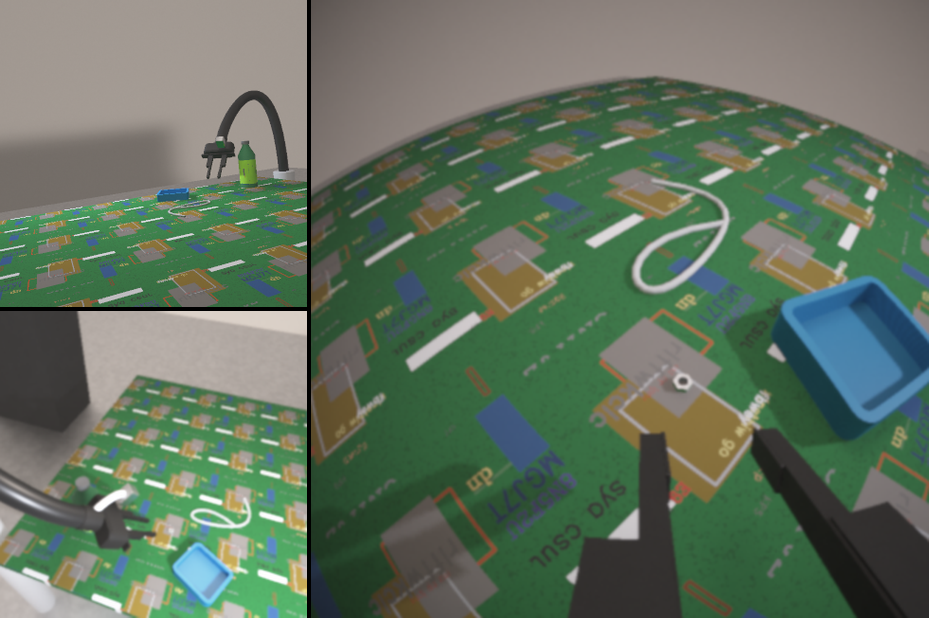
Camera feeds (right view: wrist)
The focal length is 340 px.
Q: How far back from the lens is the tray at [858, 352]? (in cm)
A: about 19.8 cm
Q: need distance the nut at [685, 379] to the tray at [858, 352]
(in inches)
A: about 5.1 in
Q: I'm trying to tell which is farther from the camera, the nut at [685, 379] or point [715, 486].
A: the nut at [685, 379]
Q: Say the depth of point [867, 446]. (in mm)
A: about 154 mm
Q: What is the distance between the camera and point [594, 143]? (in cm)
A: about 48.2 cm
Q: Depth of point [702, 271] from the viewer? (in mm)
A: about 266 mm
